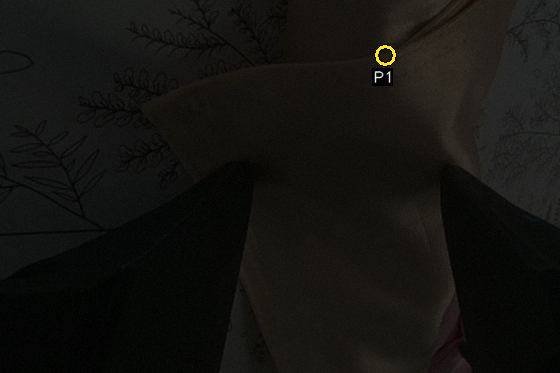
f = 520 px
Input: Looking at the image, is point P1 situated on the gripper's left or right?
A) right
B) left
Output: A
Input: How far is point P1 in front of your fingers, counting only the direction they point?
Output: 0.8 centimetres.
